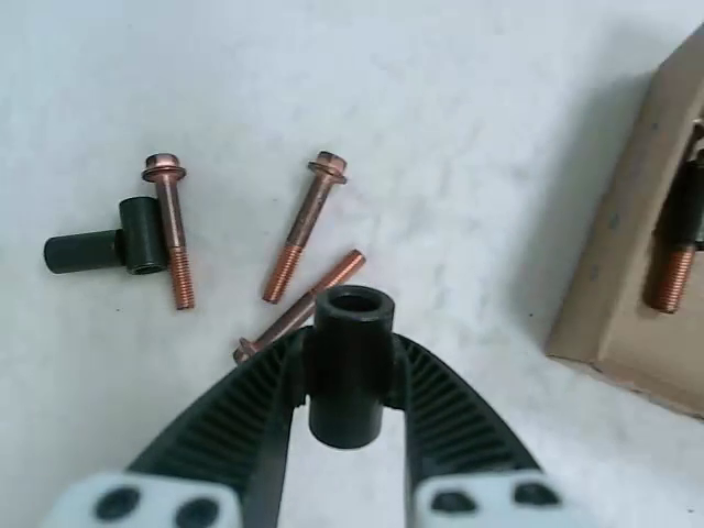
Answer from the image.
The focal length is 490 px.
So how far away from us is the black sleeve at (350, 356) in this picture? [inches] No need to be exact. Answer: 5
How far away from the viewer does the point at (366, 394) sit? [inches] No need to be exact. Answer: 5
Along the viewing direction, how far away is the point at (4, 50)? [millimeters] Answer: 264
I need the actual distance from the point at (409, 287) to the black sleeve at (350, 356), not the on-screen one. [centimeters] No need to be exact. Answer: 12
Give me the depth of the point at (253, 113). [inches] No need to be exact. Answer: 10
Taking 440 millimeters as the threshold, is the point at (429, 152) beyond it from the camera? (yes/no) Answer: no
